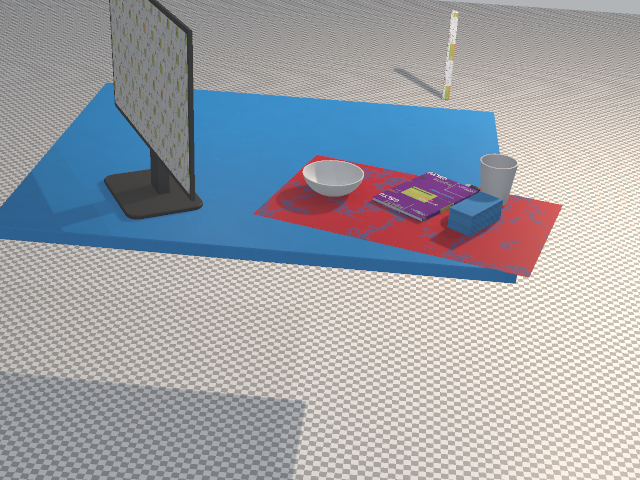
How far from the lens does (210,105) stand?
2.733m

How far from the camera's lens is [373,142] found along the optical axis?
8.388 feet

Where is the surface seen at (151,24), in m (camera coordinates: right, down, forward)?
(-0.334, -0.427, 2.013)

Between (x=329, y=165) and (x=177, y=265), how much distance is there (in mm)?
1166

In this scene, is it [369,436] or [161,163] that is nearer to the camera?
[161,163]

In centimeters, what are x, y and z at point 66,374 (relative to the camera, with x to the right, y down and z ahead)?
(-69.9, 37.1, 280.4)

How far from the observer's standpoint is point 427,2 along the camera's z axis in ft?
21.056

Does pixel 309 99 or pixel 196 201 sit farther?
pixel 309 99

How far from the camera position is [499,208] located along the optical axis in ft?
7.172

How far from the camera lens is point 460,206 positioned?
2146 millimetres

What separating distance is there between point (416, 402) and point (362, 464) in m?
0.304

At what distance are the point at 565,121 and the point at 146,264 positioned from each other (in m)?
2.248

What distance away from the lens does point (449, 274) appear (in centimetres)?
202.7

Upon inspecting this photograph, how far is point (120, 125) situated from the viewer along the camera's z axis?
101.64 inches

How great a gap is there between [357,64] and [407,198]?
3129 millimetres

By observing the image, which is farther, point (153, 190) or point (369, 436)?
point (369, 436)

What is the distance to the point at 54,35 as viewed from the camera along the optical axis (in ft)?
17.985
